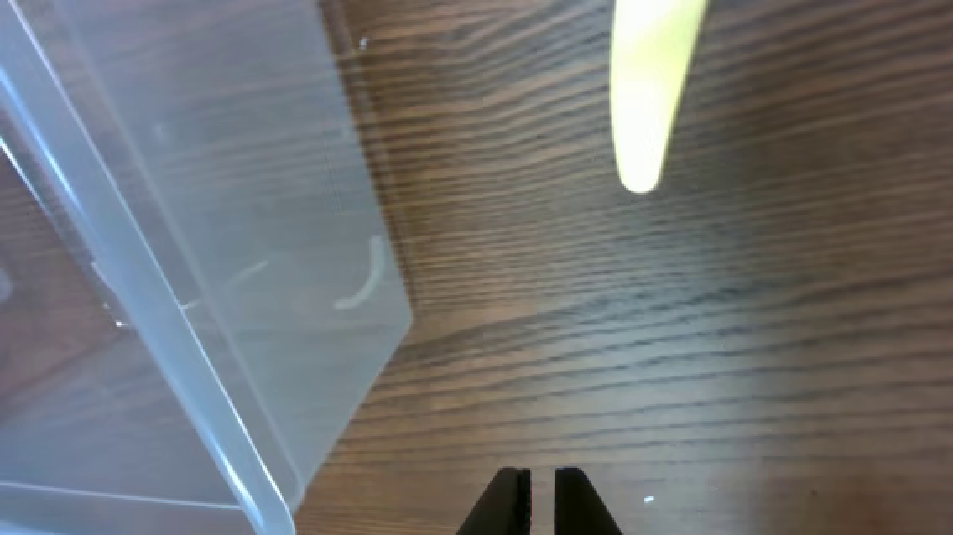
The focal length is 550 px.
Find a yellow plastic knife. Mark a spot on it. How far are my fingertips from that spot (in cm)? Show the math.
Where the fingertips would meet: pixel (531, 499), depth ≈ 9.5 cm
Yellow plastic knife: pixel (646, 64), depth ≈ 14.5 cm
Ahead = object depth - fingertip depth = 14.5 - 9.5 = 5.0 cm
Right of the fingertips ≈ 3.1 cm
Down from the fingertips ≈ -9.8 cm
Straight-line distance = √(ahead² + right² + down²) = √(5.0² + 3.1² + (-9.8)²) = 11.4 cm
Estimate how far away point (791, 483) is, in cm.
20.4
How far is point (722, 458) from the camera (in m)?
0.207
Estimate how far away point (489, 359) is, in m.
0.212
